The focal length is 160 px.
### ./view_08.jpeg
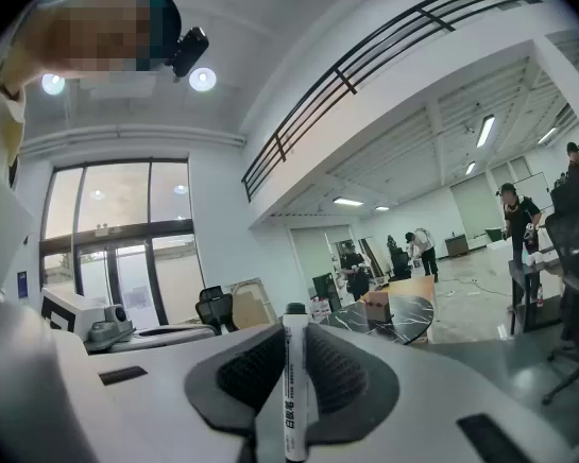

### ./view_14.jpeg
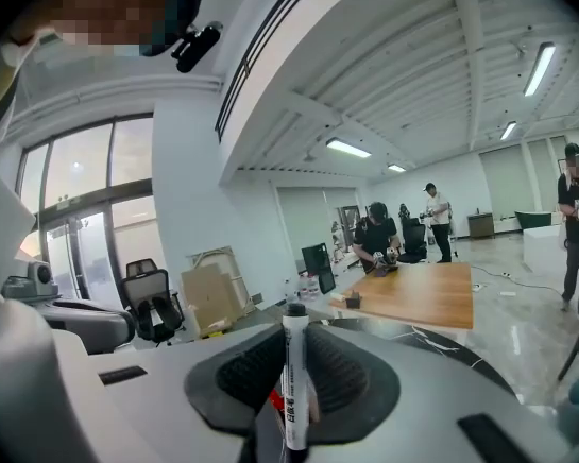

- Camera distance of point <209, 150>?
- 3.05 m
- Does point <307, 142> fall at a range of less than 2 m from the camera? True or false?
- False
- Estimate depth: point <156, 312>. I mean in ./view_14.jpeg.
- 1.35 m
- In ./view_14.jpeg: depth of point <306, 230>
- 4.16 m
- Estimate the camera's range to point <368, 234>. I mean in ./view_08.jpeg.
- 7.17 m
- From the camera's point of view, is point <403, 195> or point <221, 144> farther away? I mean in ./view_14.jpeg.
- Point <403, 195>
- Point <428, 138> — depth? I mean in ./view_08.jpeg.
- 2.43 m
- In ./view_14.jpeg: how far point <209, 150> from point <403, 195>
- 5.99 m
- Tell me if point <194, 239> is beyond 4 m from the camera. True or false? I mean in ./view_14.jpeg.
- False
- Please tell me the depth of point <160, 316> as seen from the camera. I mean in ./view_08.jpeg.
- 2.49 m
